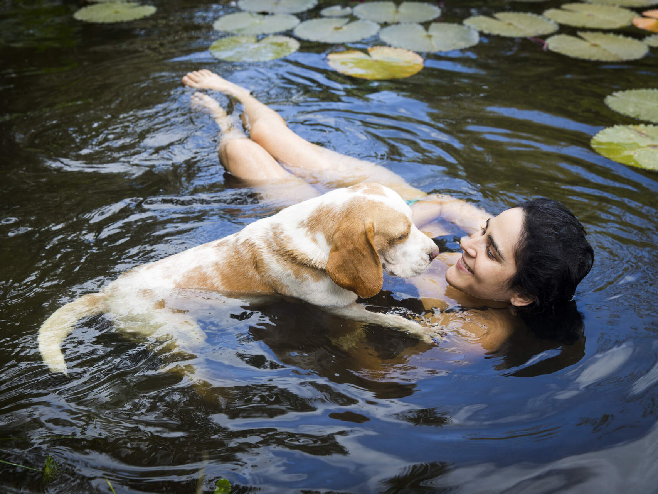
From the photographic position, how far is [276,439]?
2.61 m

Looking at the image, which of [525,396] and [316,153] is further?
[316,153]

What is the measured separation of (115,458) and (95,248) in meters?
1.80

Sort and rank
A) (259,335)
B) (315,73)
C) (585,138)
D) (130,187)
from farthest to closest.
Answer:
(315,73)
(585,138)
(130,187)
(259,335)

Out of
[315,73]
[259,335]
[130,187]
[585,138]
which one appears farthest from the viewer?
[315,73]

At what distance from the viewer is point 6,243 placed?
150 inches

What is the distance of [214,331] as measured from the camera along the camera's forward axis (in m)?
3.23

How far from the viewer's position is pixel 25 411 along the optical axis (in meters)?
2.67

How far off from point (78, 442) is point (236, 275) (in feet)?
4.19

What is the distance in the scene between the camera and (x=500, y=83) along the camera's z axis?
6439 millimetres

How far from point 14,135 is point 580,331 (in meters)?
5.53

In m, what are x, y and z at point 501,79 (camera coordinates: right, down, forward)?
(2.15, -2.09, 6.52)

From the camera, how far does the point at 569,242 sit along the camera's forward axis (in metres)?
3.13

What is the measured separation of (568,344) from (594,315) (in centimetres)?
35

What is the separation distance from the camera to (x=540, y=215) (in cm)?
321

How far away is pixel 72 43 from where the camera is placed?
7555 millimetres

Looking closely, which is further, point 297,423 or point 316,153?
point 316,153

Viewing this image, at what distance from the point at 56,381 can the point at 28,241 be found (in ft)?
4.83

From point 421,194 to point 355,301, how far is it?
1428 millimetres

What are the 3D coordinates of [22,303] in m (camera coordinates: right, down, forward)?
(-2.00, 0.37, 3.30)

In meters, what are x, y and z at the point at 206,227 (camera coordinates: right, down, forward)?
(-0.98, -0.16, 4.07)

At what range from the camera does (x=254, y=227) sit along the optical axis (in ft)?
11.2
